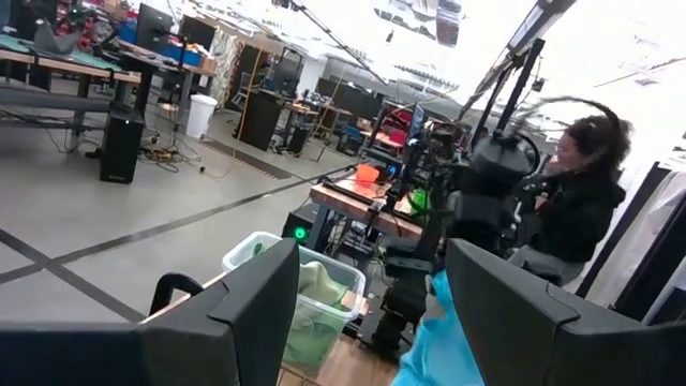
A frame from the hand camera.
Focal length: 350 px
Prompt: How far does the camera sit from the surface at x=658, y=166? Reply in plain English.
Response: The camera is 3.18 meters from the surface at x=658, y=166.

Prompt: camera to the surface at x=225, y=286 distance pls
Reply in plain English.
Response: 0.07 meters.

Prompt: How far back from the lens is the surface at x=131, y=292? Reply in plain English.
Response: It's 1.92 meters away.

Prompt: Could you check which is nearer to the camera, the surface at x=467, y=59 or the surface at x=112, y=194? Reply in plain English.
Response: The surface at x=112, y=194.

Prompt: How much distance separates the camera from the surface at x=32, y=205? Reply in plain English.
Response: Roughly 2.37 meters from the viewpoint.

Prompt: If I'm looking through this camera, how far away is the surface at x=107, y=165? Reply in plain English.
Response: The camera is 3.09 meters from the surface at x=107, y=165.

